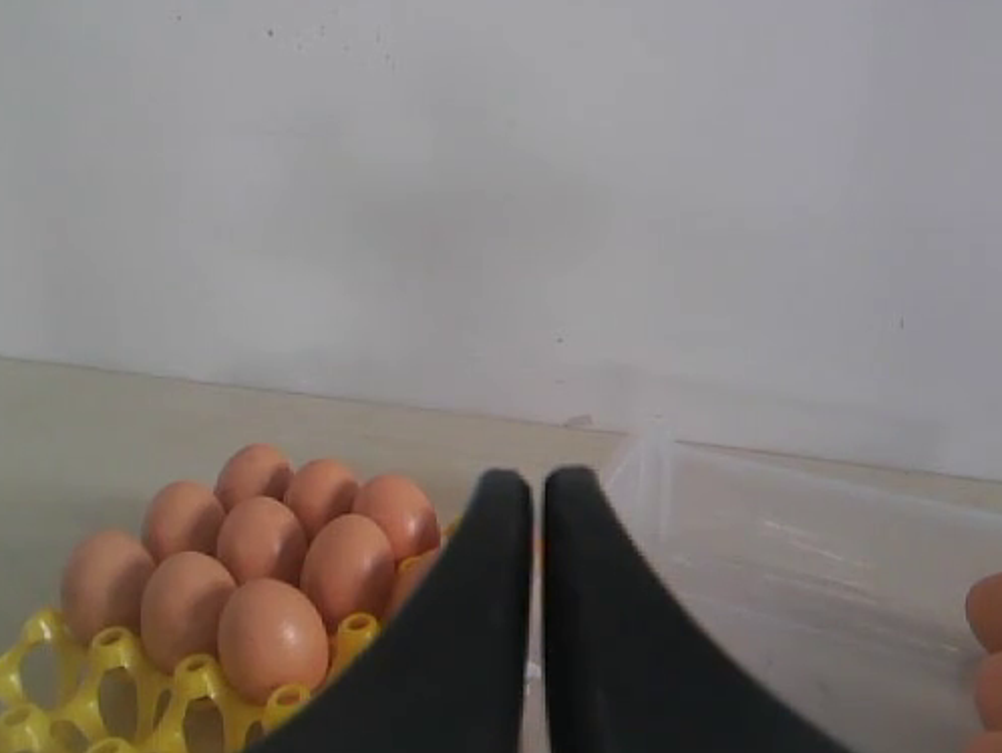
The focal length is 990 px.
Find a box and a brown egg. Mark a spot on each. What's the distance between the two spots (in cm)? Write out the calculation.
Box: at (829, 584), depth ≈ 54.8 cm
Brown egg: at (111, 564), depth ≈ 46.5 cm
Gap in the image plane ≈ 36.0 cm
Depth gap = 54.8 - 46.5 = 8.3 cm
Total distance = √(gap in the image plane² + depth gap²) = √(36.0² + 8.3²) = 36.9 cm
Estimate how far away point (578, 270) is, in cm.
69.1
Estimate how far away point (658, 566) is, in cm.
57.4
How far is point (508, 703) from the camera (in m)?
0.072
